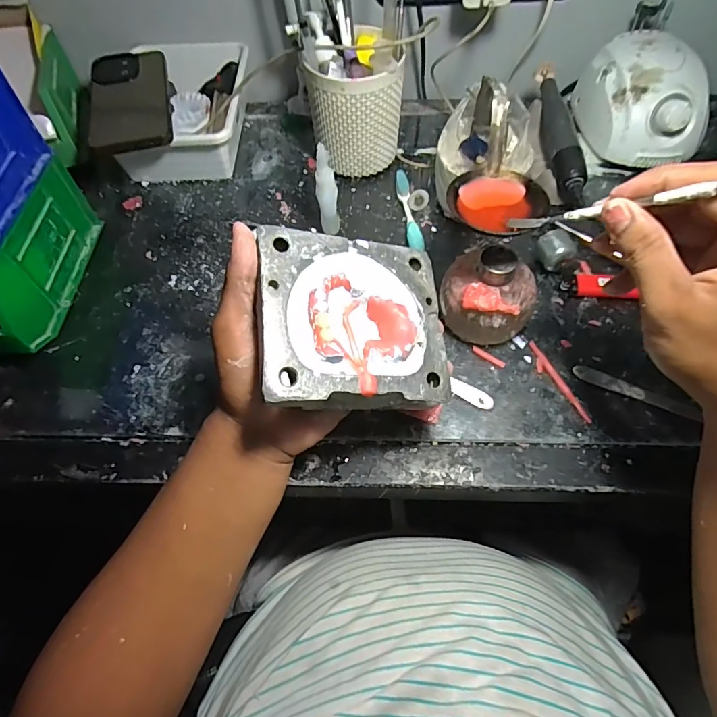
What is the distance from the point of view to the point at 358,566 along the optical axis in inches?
14.16

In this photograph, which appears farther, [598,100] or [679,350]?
[598,100]

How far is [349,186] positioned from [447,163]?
0.397ft

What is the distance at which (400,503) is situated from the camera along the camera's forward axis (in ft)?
1.413

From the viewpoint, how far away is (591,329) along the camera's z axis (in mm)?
397

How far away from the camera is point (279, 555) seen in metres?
0.446

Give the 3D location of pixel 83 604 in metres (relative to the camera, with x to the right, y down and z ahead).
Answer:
(-0.177, 0.158, 0.296)

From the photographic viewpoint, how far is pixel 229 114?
1.537 ft

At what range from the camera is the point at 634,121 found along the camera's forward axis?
0.460 metres

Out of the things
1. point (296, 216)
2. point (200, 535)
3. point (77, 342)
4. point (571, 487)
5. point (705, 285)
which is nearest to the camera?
point (705, 285)

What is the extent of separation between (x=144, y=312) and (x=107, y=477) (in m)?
0.151

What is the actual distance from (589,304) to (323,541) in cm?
32.6

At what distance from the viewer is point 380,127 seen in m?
0.455

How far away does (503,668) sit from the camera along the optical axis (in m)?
0.276

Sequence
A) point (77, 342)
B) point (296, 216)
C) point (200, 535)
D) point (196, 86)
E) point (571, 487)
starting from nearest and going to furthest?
1. point (200, 535)
2. point (571, 487)
3. point (77, 342)
4. point (296, 216)
5. point (196, 86)

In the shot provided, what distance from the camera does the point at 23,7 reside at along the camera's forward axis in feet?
1.632

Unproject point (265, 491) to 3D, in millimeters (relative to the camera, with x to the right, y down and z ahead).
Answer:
(-62, 89, 306)

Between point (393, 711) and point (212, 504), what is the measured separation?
15.8cm

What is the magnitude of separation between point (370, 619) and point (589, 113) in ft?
1.810

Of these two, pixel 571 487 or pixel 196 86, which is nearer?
pixel 571 487

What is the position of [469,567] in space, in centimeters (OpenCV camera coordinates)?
(8.3, 15.7, 34.5)

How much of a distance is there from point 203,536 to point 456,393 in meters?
0.210

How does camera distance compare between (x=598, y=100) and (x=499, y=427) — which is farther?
(x=598, y=100)
